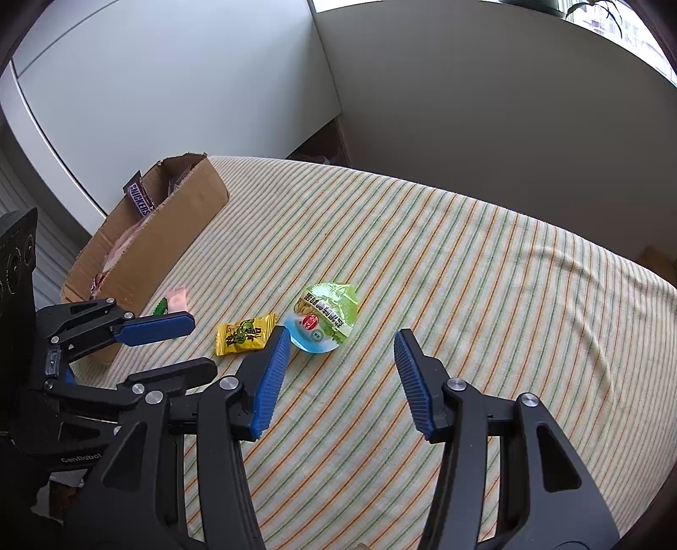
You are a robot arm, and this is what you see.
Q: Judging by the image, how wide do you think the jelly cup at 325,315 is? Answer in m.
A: 0.05 m
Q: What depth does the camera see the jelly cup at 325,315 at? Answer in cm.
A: 15 cm
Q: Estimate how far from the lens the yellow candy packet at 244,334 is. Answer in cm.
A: 17 cm
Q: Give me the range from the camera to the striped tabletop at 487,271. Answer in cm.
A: 16 cm
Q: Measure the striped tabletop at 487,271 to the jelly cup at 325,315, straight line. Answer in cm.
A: 11 cm
